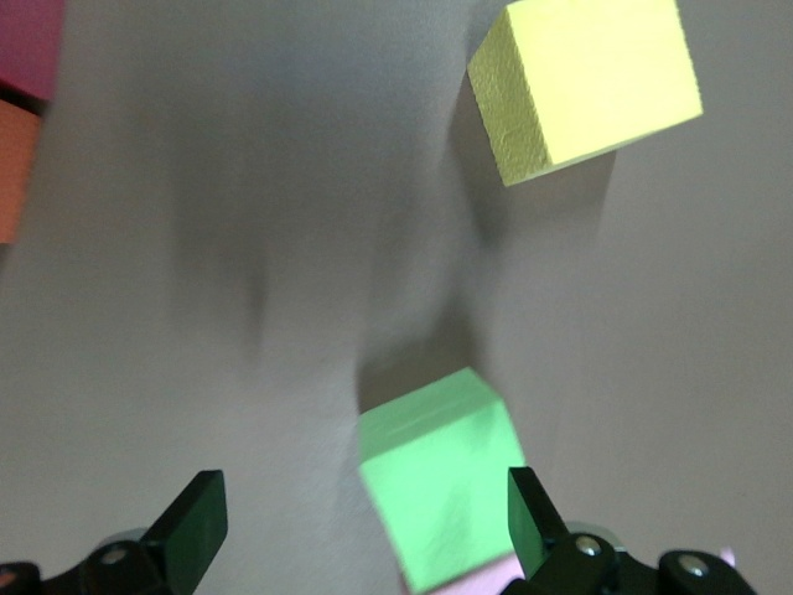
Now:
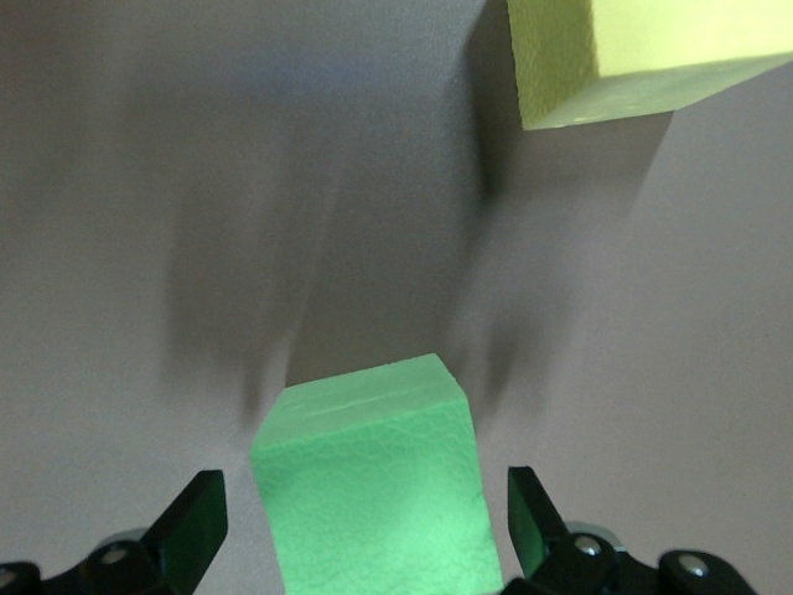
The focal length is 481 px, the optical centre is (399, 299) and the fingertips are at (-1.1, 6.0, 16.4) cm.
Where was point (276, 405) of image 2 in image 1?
[361, 429]
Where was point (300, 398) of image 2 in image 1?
[378, 420]
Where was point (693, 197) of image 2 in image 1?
[643, 211]
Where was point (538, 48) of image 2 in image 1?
[505, 132]
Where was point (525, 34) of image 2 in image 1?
[493, 119]
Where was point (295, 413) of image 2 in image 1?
[378, 434]
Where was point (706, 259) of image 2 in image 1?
[662, 257]
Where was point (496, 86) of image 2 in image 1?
[477, 156]
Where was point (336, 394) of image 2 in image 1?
[403, 414]
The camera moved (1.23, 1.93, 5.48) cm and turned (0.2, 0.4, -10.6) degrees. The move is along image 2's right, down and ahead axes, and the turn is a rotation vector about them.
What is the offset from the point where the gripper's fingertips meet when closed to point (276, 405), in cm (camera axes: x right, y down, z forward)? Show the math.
In image 1: (361, 429)
Lens distortion: small
Corrected for the turn = (361, 429) rotated by (-0.2, -0.4, 10.6) degrees = (334, 421)
Disparity in x = 334 - 276 = 58 px
Pixels from centre = 334 - 399 = -65 px
Depth = (focal length * move right - pixels from centre * move ahead) / disparity = (481 * 1.23 - (-65) * 5.48) / 58 = (591.63 - (-356.2)) / 58 = 947.83 / 58 = 16.3 cm
Right of the camera = (x - centre x) * depth / focal length = (276 - 399) * 16.3 / 481 = -4.2 cm
Down from the camera = (y - centre y) * depth / focal length = (405 - 299) * 16.3 / 481 = 3.6 cm
Offset = (right, down, depth) - fingertips = (-4.2, 3.6, 16.3) - (-1.1, 6.0, 16.4) = (-3.1, -2.4, -0.1) cm
Between the fingers? no
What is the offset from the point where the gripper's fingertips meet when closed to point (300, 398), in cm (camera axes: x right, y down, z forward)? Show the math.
In image 1: (378, 420)
Lens distortion: small
Corrected for the turn = (378, 420) rotated by (-0.2, -0.4, 10.6) degrees = (353, 416)
Disparity in x = 353 - 300 = 53 px
Pixels from centre = 353 - 399 = -46 px
Depth = (focal length * move right - pixels from centre * move ahead) / disparity = (481 * 1.23 - (-46) * 5.48) / 53 = (591.63 - (-252.08)) / 53 = 843.71 / 53 = 15.9 cm
Right of the camera = (x - centre x) * depth / focal length = (300 - 399) * 15.9 / 481 = -3.3 cm
Down from the camera = (y - centre y) * depth / focal length = (398 - 299) * 15.9 / 481 = 3.3 cm
Offset = (right, down, depth) - fingertips = (-3.3, 3.3, 15.9) - (-1.1, 6.0, 16.4) = (-2.2, -2.7, -0.5) cm
Between the fingers? no
